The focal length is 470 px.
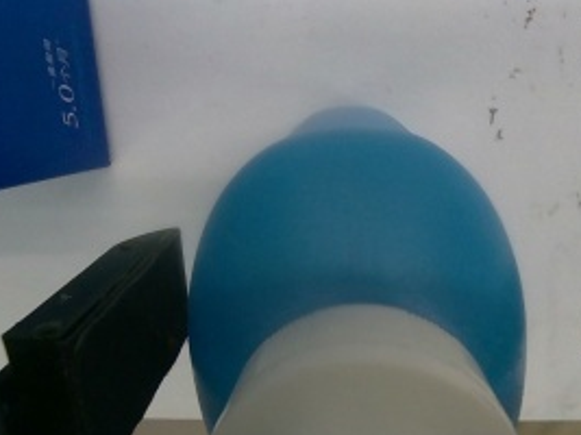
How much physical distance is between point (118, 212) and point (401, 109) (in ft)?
0.472

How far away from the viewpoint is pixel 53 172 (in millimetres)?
194

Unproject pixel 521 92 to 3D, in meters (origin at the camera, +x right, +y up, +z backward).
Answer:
(0.104, 0.057, -0.203)

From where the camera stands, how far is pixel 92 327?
0.068 meters

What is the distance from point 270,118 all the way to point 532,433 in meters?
0.387

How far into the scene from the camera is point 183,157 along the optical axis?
0.229 meters

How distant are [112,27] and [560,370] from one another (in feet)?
0.901

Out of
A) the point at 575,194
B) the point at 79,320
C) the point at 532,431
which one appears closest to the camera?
the point at 79,320

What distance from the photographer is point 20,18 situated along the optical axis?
0.176 m

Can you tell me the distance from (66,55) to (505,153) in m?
0.194

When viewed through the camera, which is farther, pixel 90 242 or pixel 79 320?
pixel 90 242

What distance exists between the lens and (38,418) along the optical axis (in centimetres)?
6.7

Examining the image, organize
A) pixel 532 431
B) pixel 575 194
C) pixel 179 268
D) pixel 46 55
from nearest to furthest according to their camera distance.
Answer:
pixel 179 268, pixel 46 55, pixel 575 194, pixel 532 431

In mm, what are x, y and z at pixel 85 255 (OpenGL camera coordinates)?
(-101, -19, -246)

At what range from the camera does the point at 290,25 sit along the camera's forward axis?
209mm

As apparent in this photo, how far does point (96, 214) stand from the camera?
0.790ft

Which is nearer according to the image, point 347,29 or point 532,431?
point 347,29

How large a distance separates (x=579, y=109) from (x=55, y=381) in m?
0.223

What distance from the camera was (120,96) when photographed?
226mm

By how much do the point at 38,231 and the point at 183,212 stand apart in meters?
0.074

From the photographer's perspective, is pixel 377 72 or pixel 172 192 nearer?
pixel 377 72

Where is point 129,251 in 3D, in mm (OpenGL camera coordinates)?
(-29, -6, -89)

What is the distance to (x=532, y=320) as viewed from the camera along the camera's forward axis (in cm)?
22.7
